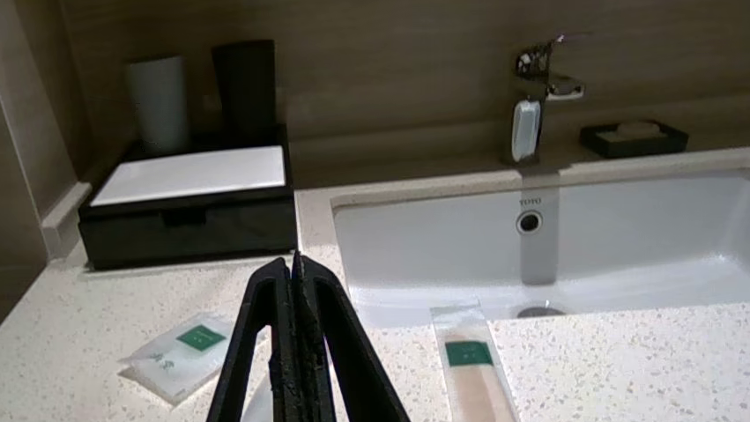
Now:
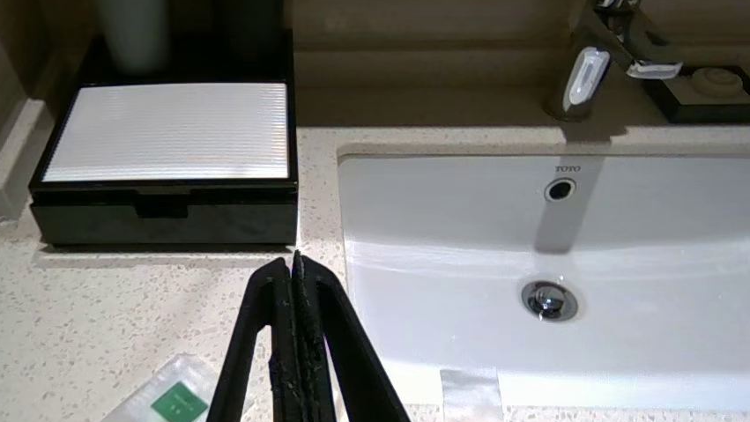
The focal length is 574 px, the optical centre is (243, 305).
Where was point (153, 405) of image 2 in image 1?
[177, 338]
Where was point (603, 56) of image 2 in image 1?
[534, 106]
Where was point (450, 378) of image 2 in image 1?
[438, 311]
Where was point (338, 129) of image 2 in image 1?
[331, 187]
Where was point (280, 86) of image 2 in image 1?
[277, 147]
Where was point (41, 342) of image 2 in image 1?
[83, 320]
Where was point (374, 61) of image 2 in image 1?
[355, 144]
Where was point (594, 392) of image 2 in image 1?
hidden
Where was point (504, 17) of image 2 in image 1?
[453, 100]
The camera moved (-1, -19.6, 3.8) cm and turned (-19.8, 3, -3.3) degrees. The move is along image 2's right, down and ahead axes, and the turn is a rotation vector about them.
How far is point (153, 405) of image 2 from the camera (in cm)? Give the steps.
In image 1: (177, 338)
Lens distortion: small
Without the rotation = (177, 338) rotated by (19.8, -3, 3.3) degrees = (147, 129)
Parallax in y = 129 - 405 = -276 px
Pixels from centre = 129 - 305 = -176 px
Depth = (focal length * move down - pixels from centre * move ahead) / parallax = (574 * (-19.6) - (-176) * 3.8) / (-276) = (-11250.4 - (-668.8)) / (-276) = -10581.6 / (-276) = 38.3 cm
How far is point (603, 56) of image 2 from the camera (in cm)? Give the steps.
In image 1: (534, 106)
Lens distortion: small
Without the rotation = (534, 106) rotated by (19.8, -3, 3.3) degrees = (570, -126)
Parallax in y = -126 - 56 = -182 px
Pixels from centre = -126 - 305 = -431 px
Depth = (focal length * move down - pixels from centre * move ahead) / parallax = (574 * (-19.6) - (-431) * 3.8) / (-182) = (-11250.4 - (-1637.8)) / (-182) = -9612.6 / (-182) = 52.8 cm
